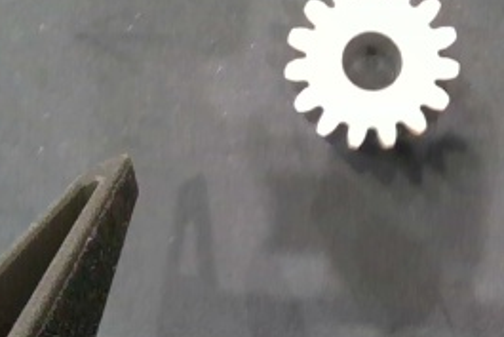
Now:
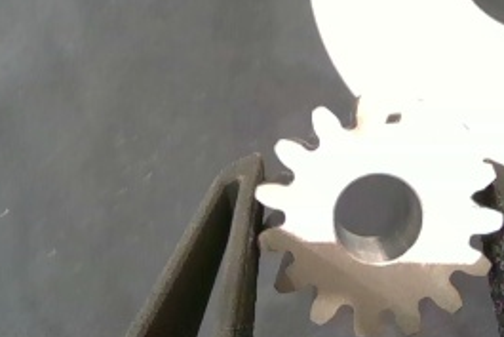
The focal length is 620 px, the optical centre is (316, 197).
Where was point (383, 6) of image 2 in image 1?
out of view
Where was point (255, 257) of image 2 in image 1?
on the gripper
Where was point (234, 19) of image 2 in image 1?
out of view
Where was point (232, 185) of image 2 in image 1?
on the gripper
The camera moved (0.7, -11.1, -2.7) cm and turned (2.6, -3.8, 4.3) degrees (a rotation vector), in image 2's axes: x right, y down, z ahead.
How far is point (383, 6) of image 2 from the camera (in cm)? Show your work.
In image 1: out of view, so can't triangulate
Estimated depth: about 19.4 cm
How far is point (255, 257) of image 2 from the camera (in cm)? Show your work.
In image 1: it moves with the camera, so can't triangulate
Estimated depth: about 10.4 cm
